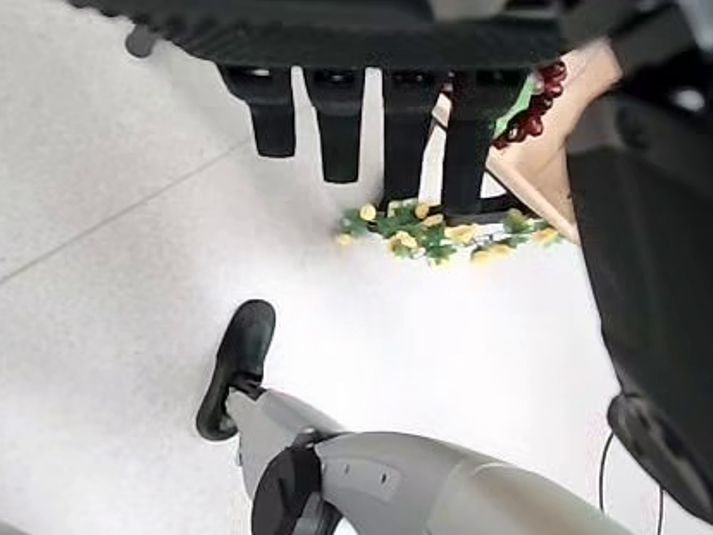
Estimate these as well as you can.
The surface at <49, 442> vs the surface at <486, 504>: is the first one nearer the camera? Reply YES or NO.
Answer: NO.
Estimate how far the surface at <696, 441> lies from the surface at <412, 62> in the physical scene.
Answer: The distance is about 0.066 m.
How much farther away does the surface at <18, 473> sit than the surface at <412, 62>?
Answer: Estimated 0.478 m.
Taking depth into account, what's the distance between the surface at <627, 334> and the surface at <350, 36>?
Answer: My estimate is 0.056 m.
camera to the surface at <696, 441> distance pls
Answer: Around 0.068 m.
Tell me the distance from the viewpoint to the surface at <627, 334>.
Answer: 0.071 m.
